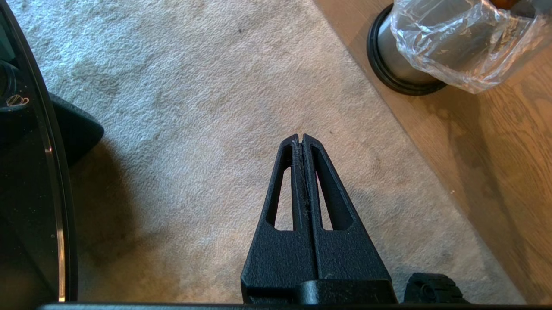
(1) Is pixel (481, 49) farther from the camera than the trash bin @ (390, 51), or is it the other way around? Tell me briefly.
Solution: The trash bin @ (390, 51) is further.
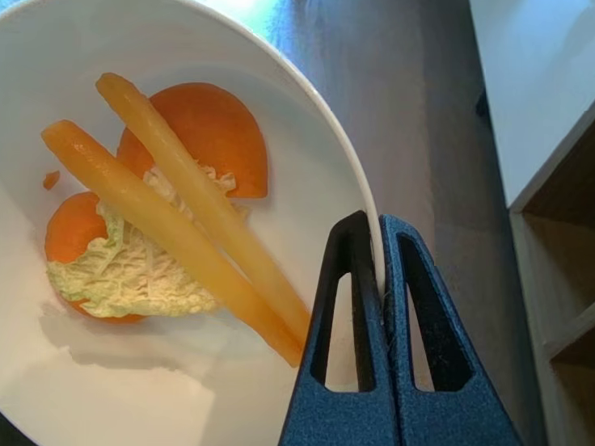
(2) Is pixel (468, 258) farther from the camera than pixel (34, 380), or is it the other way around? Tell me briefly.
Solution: Pixel (468, 258) is further.
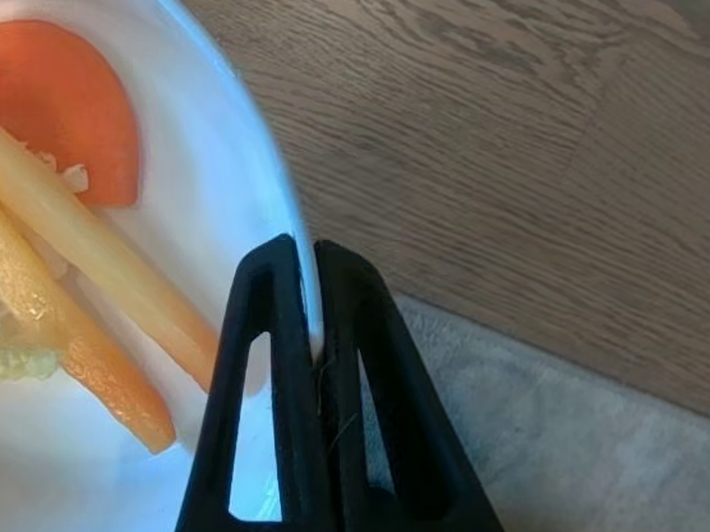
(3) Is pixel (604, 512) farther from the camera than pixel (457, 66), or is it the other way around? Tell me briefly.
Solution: Pixel (604, 512) is further.
